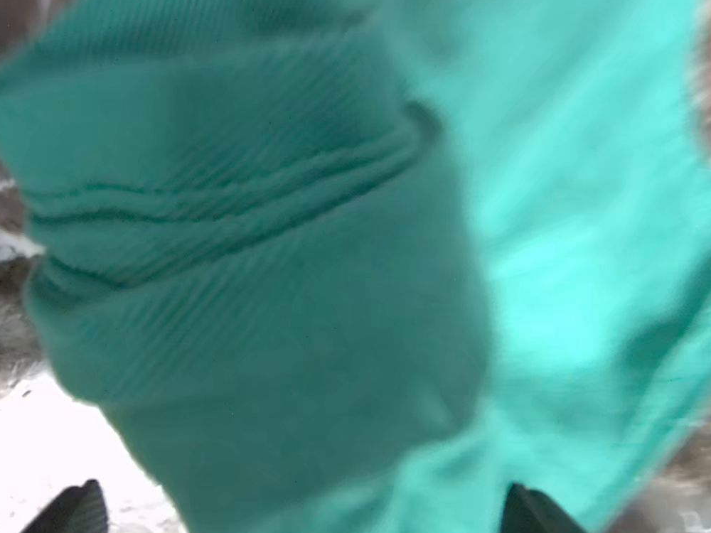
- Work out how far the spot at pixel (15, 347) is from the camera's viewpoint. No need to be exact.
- Its depth is about 4 in.
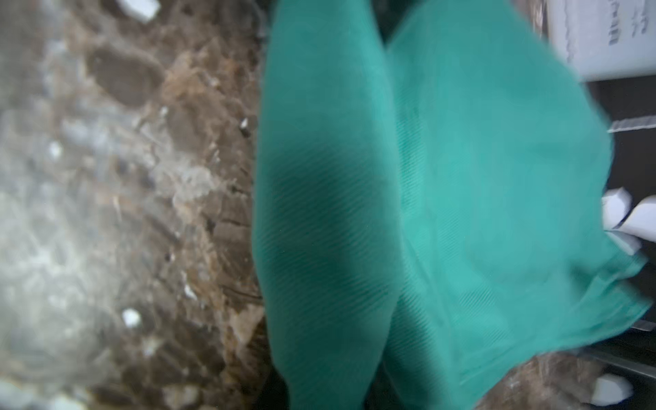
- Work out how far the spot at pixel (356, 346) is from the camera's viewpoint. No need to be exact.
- Its depth is about 3 in.
